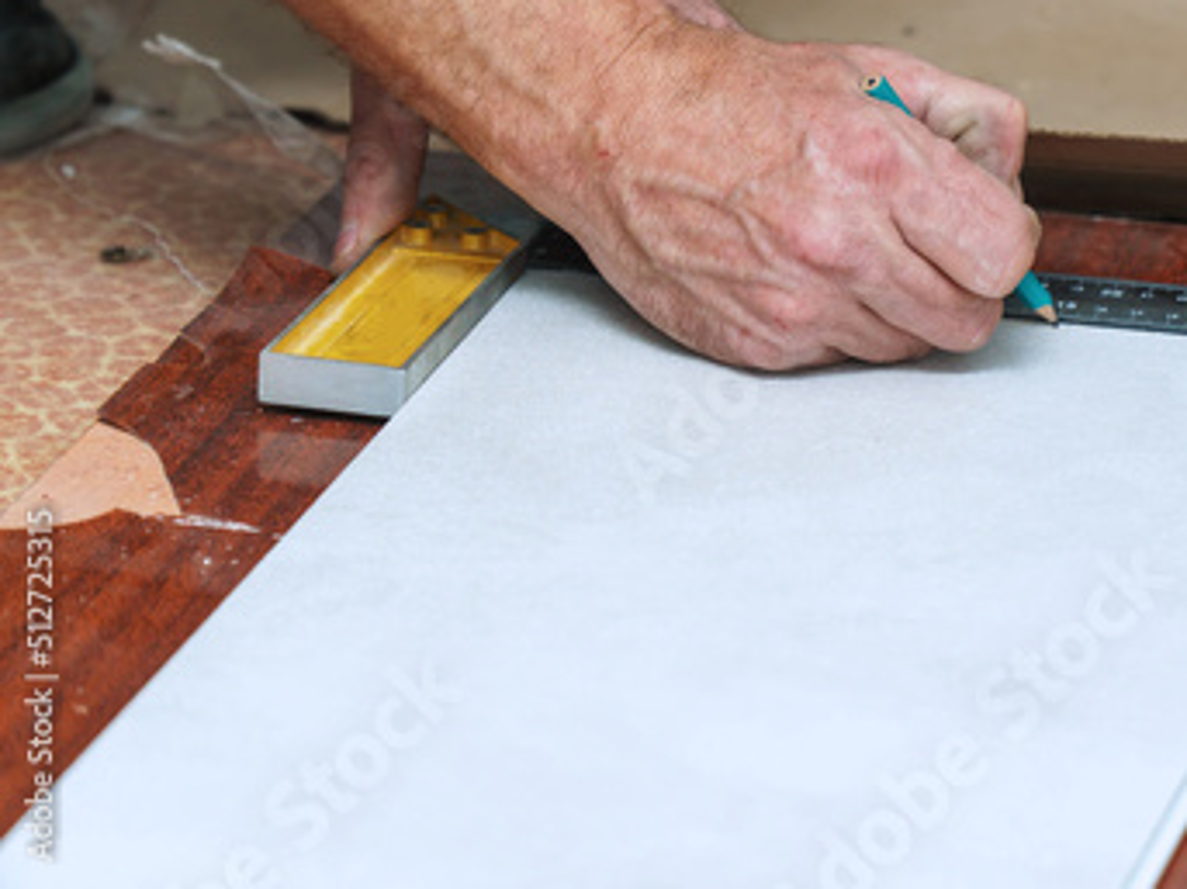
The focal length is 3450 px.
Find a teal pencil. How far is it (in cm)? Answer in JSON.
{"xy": [1029, 278], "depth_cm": 85.8}
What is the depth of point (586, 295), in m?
0.891
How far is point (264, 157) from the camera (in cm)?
102.7
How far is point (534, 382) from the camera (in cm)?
85.0
